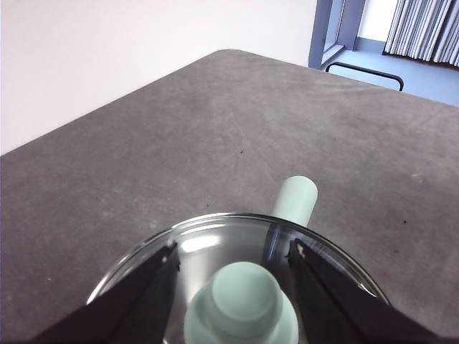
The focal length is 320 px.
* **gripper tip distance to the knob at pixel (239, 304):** 2 cm
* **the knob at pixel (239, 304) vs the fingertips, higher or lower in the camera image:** lower
